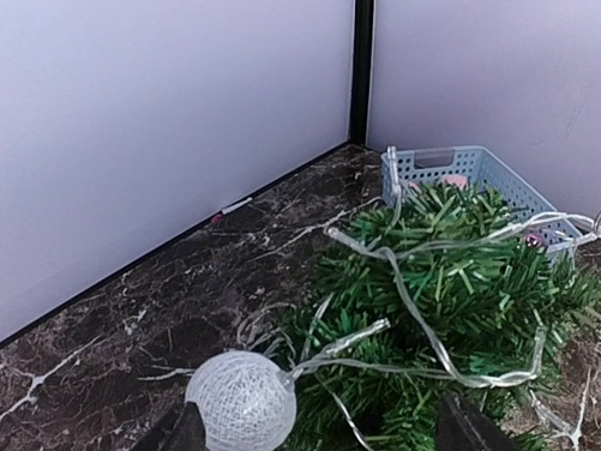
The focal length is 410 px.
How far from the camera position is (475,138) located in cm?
77.1

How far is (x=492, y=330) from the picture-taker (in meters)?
0.156

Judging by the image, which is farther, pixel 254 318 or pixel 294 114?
pixel 294 114

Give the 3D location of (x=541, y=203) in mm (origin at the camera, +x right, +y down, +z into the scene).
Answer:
(366, -30, 551)

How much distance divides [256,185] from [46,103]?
0.423 meters

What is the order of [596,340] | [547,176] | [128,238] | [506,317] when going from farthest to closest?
[547,176]
[128,238]
[596,340]
[506,317]

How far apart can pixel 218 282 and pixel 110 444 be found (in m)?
0.260

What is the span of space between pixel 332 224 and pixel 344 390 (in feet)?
1.591

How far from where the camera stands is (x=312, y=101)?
798mm

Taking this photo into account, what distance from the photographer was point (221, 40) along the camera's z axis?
57.4 cm

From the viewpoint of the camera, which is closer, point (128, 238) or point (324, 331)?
point (324, 331)

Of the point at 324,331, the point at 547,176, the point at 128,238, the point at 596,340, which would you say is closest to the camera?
the point at 324,331

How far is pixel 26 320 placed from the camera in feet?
1.586

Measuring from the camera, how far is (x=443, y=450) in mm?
88

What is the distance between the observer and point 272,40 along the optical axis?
0.653 meters

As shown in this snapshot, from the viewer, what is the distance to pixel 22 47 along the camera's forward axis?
360mm

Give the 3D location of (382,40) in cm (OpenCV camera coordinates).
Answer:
(17.4, -39.6, 81.0)

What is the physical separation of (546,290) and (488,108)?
2.200 ft

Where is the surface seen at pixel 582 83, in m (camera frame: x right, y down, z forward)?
(0.493, -0.243, 0.571)

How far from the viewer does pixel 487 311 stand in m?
0.160

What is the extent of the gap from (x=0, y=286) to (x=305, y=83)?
628 millimetres

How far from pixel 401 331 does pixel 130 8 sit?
49.6cm

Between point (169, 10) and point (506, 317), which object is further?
point (169, 10)
